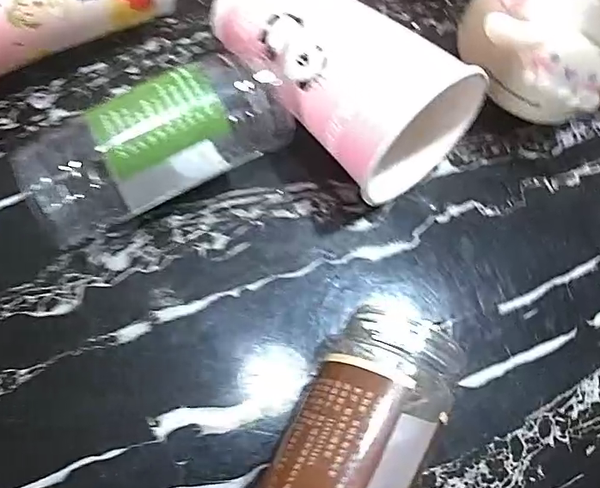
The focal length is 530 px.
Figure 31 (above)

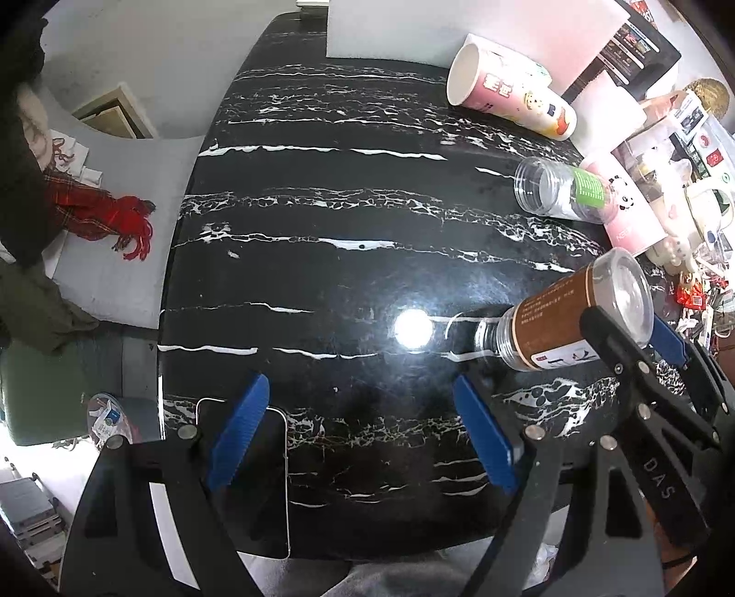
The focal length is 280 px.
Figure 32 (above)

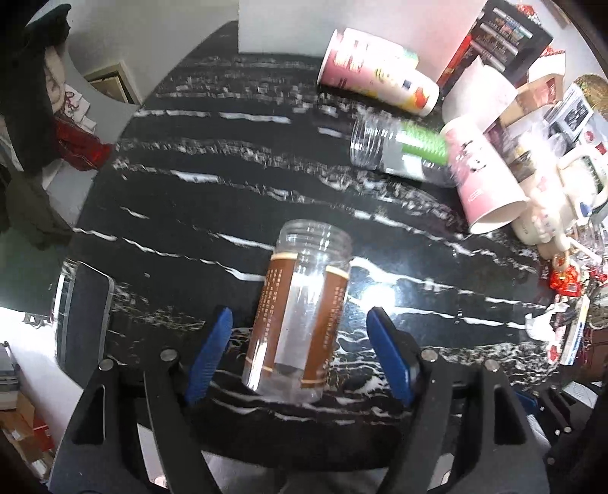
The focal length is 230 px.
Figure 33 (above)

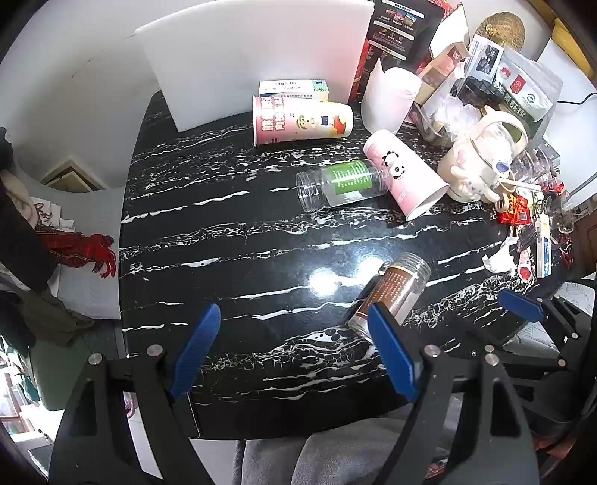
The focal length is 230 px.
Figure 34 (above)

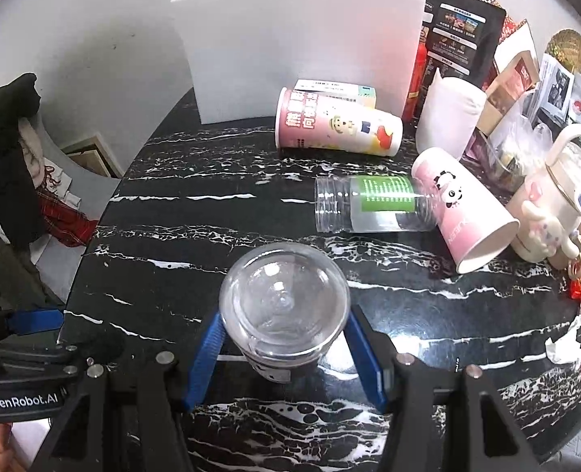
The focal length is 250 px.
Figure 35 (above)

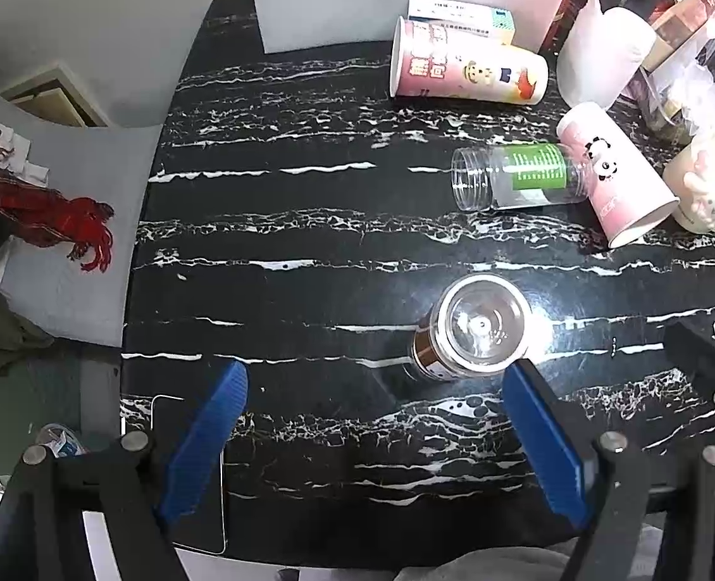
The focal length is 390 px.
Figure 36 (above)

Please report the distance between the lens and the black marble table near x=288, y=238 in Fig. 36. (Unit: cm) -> About 35.4 cm
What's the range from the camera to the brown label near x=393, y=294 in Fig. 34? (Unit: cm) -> About 25.0 cm
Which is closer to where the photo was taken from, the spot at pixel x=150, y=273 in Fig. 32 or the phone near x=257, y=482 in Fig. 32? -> The phone near x=257, y=482 in Fig. 32
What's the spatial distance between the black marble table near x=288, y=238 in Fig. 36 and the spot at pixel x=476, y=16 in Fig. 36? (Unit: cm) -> About 31.3 cm
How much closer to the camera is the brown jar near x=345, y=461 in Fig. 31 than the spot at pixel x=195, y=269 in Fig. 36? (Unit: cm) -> 16.8 cm
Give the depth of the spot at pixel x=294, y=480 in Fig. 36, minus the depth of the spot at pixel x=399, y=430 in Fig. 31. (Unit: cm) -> 11.4 cm
